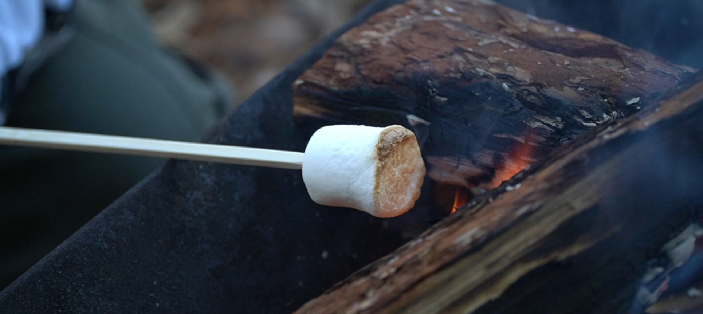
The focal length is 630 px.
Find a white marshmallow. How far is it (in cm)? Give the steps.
Location: (364, 168)
Edges: (303, 161), (423, 176)
Size in pixels = √((423 - 303)² + (176 - 161)²) = 121 px
Physical size ≈ 3.4 cm
Distance from the camera = focal length · physical size / size in pixels = 630 · 3.4 / 121 = 17.7 cm
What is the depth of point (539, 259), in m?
0.149
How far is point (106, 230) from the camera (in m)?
0.200
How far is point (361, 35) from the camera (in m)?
0.229
